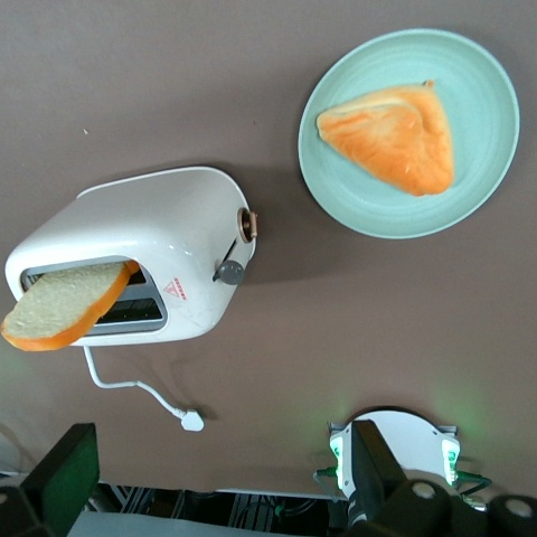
**how should the end effector move to reach the plate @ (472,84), relative to itself**
20.3 cm right; 18.8 cm up; 25.5 cm forward.

